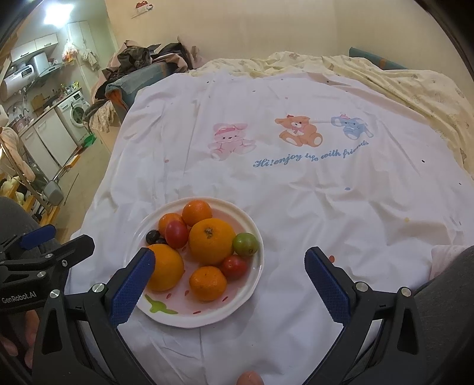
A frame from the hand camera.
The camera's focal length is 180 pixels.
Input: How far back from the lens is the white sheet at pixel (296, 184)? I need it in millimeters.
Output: Approx. 300mm
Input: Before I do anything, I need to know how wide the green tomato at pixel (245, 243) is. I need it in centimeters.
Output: Approx. 3.3cm
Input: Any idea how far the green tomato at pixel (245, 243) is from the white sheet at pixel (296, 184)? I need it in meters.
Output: Approx. 0.151m
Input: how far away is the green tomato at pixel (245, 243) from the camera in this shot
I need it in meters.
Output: Approx. 0.214m
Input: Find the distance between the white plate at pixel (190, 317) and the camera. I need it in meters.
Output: Approx. 0.175m
